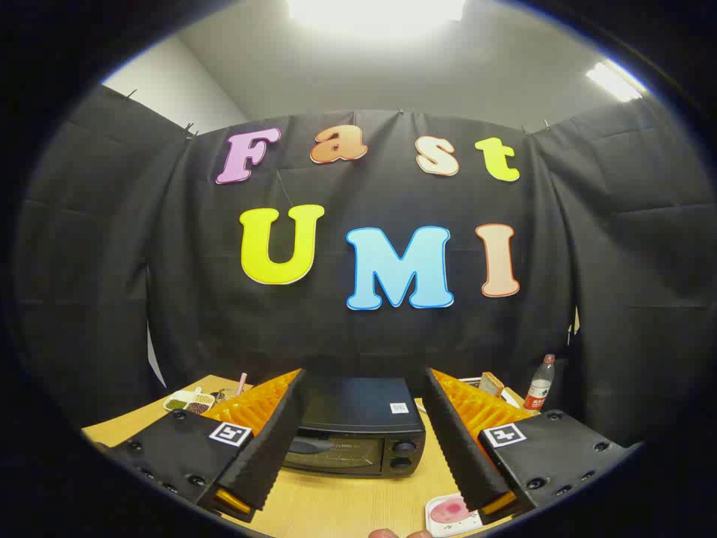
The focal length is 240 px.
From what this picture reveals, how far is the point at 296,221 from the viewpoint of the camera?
2.574ft

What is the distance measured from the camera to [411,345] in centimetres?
72.7

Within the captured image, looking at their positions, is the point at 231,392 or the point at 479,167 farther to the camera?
the point at 479,167

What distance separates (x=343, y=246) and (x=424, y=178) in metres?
0.41

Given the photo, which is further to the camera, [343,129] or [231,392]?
[343,129]

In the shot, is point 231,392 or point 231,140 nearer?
point 231,392

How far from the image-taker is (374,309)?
2.442 ft

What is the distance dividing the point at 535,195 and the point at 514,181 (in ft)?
0.36

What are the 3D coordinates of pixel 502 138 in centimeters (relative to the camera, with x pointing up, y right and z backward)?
(71.7, 66.4, -81.5)

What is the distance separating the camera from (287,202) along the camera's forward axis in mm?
800

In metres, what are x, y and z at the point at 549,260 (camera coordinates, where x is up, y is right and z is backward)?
(0.043, 0.748, -0.726)

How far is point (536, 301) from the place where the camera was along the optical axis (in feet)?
2.35

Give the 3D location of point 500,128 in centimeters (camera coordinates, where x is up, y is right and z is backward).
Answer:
(81.1, 68.6, -82.4)

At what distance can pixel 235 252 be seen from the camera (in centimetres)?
77.6

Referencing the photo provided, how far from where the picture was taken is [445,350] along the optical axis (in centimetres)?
72.2

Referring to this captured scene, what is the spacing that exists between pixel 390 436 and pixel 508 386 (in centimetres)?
72.3

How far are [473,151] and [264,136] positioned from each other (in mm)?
903

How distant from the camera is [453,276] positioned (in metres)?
0.75

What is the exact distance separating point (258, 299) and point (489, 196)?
37.08 inches

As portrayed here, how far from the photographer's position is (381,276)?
756 millimetres

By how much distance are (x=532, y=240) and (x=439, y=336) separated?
1.838 feet
